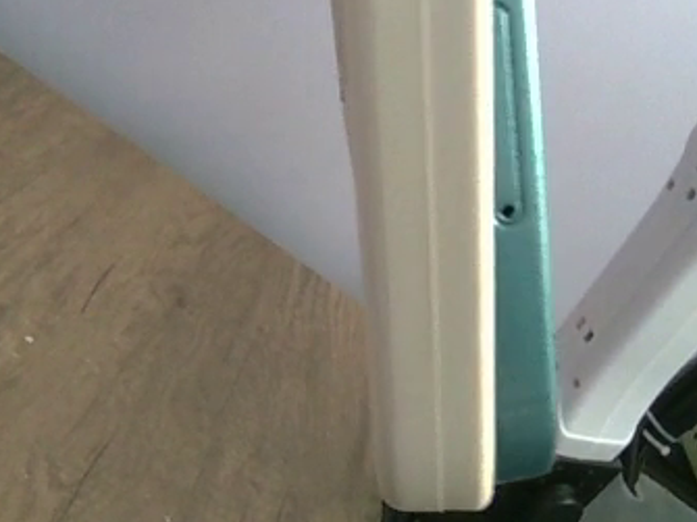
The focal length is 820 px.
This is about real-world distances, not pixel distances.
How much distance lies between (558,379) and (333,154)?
1.201ft

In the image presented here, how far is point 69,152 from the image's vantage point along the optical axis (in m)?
0.65

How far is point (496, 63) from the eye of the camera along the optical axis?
7.0 cm

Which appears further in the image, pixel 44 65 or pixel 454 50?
pixel 44 65

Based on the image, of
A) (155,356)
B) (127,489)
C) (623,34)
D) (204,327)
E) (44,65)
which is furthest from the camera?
(44,65)

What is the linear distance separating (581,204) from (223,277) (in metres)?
0.34

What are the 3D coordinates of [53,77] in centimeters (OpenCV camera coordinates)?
(-27.9, -17.2, 75.6)

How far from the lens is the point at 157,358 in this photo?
53.4 cm

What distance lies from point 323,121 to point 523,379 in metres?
0.69

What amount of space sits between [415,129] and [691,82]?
720 millimetres

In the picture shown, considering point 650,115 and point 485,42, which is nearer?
point 485,42

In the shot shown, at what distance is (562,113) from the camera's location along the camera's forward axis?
0.74 m

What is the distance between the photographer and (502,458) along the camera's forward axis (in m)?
0.08

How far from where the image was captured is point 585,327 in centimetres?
46.1

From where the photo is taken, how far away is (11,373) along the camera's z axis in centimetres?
44.7

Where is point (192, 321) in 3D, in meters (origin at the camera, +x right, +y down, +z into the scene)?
(-0.114, 0.044, 0.587)

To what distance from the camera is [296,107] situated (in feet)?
2.47

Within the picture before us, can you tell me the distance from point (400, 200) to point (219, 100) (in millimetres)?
709

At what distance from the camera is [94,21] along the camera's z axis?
73.0cm

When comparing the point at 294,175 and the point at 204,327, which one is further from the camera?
the point at 294,175

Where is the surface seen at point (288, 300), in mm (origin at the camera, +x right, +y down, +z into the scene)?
(-52, 34, 690)

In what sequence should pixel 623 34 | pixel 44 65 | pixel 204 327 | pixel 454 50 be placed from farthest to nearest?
pixel 44 65, pixel 623 34, pixel 204 327, pixel 454 50

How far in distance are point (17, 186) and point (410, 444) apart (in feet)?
1.81
